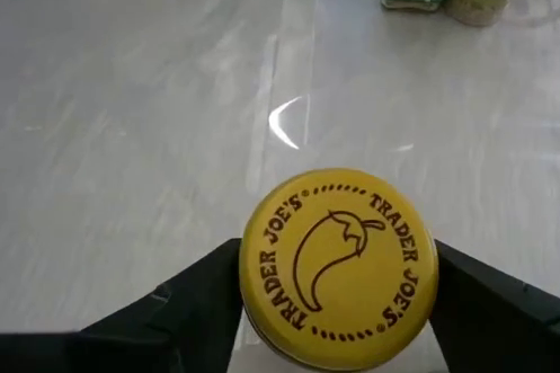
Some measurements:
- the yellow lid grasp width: 1.8 inches
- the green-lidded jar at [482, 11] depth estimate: 9.9 inches
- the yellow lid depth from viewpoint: 3.4 inches
